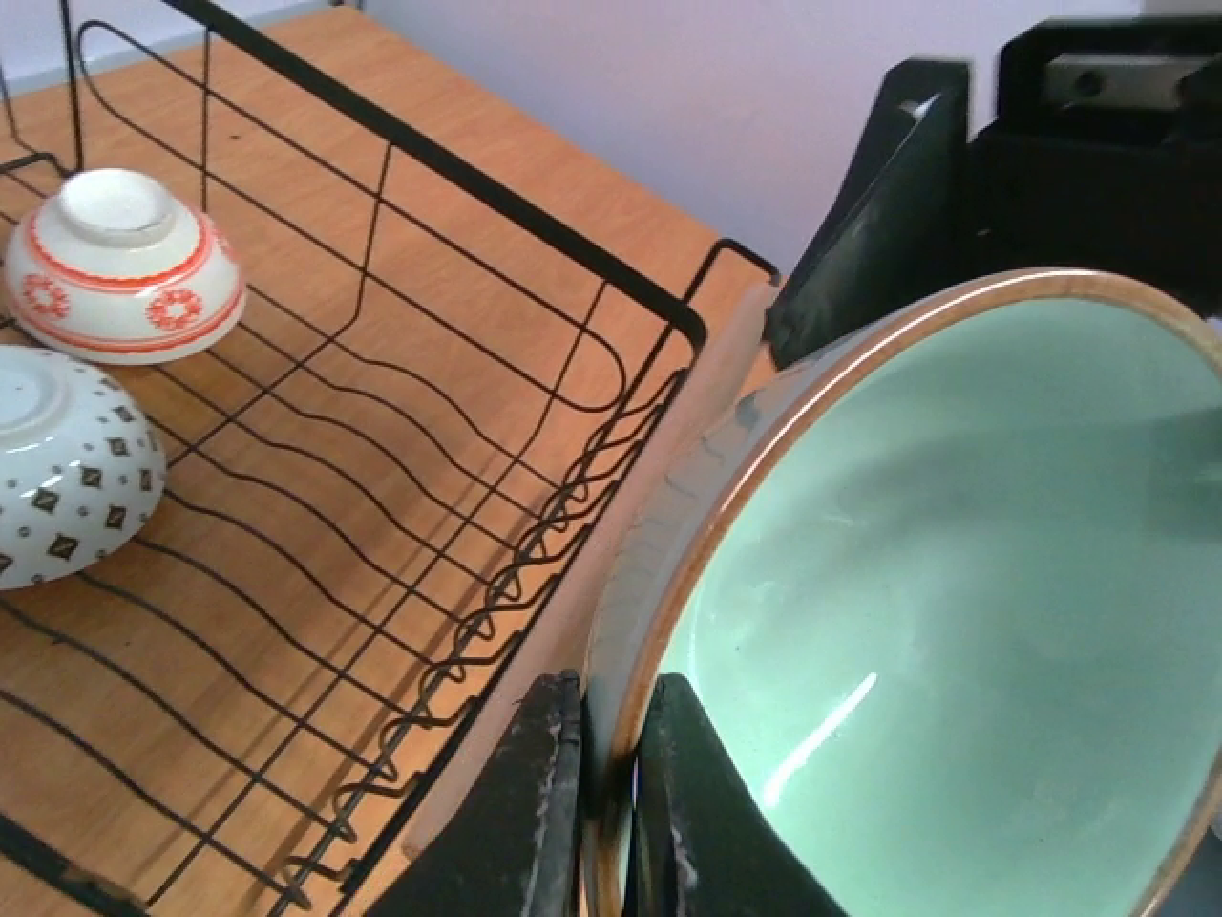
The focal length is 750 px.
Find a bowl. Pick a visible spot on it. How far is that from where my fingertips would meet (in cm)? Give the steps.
Where the fingertips would meet: pixel (609, 718), depth: about 9.5 cm
Bowl: pixel (121, 276), depth: about 36.5 cm
Ahead = object depth - fingertip depth = 36.5 - 9.5 = 27.0 cm
Right of the fingertips: about -23.9 cm
Down from the fingertips: about -12.1 cm
Distance = sqrt(ahead^2 + right^2 + down^2) = sqrt(27.0^2 + (-23.9)^2 + (-12.1)^2) = 38.0 cm
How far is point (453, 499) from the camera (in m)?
0.430
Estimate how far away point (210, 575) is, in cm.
34.0
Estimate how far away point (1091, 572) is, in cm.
13.4
